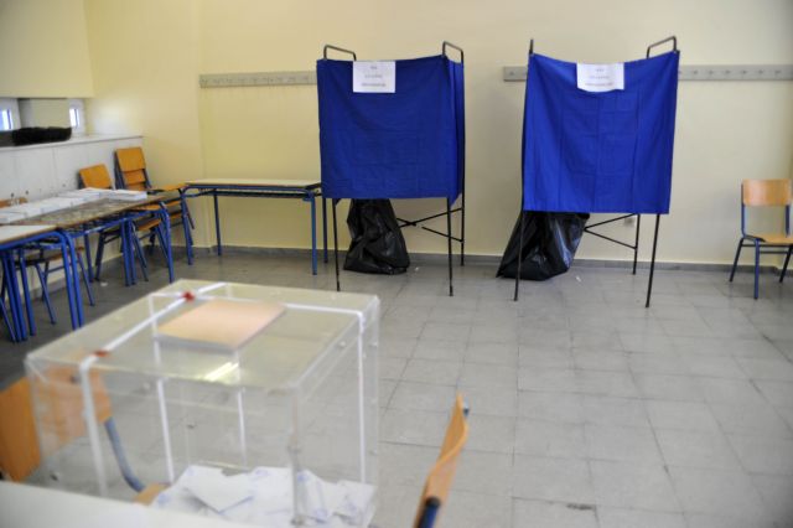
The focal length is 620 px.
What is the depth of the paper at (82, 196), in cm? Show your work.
Opposite edges: (60, 197), (105, 190)
Actual span ≈ 37.5 cm
Span in pixels = sqrt((105 - 60)^2 + (197 - 190)^2) = 46 px
Distance from the camera = focal length * actual span / span in pixels = 620 * 37.5 / 46 = 505.4 cm
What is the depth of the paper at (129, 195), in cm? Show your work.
Opposite edges: (106, 193), (148, 197)
Actual span ≈ 34.4 cm
Span in pixels = sqrt((148 - 106)^2 + (197 - 193)^2) = 42 px
Distance from the camera = focal length * actual span / span in pixels = 620 * 34.4 / 42 = 507.8 cm
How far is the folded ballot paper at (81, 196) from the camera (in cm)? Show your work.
Opposite edges: (59, 194), (109, 191)
Actual span ≈ 41.5 cm
Span in pixels = sqrt((109 - 59)^2 + (194 - 191)^2) = 50 px
Distance from the camera = focal length * actual span / span in pixels = 620 * 41.5 / 50 = 514.6 cm
